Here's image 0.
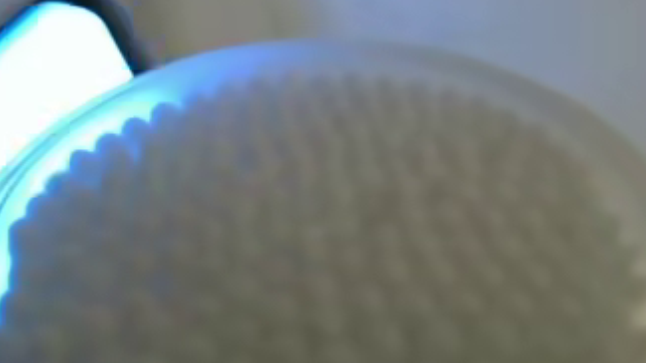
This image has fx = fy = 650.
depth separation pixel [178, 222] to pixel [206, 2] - 0.139 m
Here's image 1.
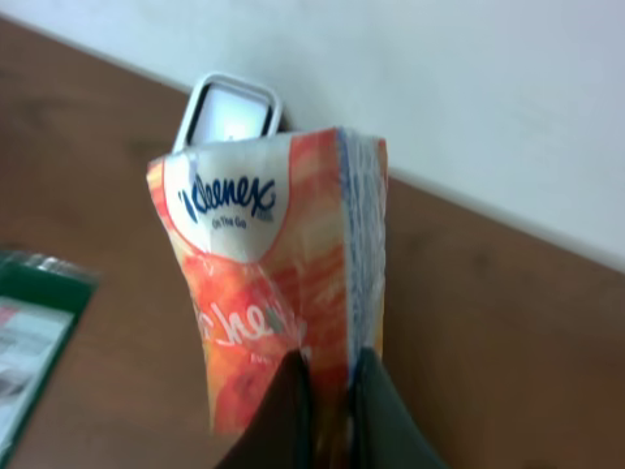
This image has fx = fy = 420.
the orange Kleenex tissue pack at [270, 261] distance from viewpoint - 0.086 m
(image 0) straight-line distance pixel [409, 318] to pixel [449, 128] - 0.029 m
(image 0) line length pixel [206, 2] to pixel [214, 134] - 0.143 m
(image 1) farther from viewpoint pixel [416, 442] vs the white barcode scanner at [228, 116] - the white barcode scanner at [228, 116]
